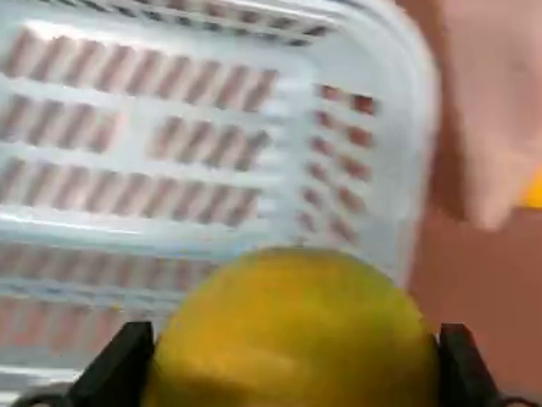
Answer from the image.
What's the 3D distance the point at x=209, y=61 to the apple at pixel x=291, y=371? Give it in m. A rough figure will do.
about 0.34 m
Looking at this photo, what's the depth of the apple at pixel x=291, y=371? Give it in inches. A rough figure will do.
about 5 in
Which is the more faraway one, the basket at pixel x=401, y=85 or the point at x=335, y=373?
the basket at pixel x=401, y=85
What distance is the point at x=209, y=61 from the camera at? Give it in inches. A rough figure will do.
about 17 in
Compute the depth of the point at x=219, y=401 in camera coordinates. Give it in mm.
about 124 mm
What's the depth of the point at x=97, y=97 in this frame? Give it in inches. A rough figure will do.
about 17 in
